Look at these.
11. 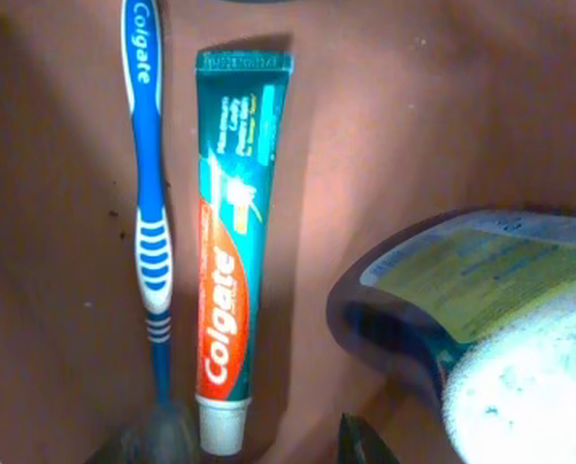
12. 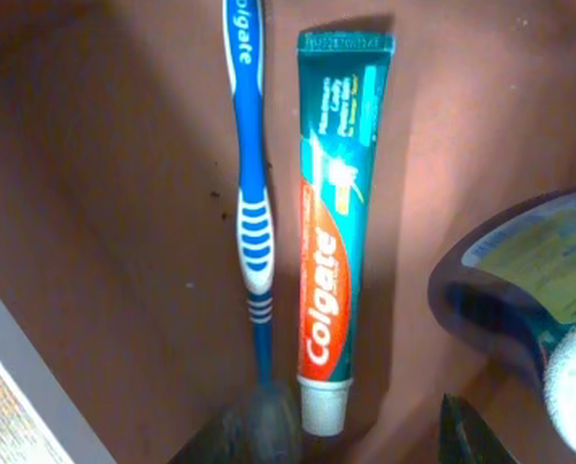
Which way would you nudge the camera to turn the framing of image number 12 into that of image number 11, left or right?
Right.

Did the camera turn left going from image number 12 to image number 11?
No.

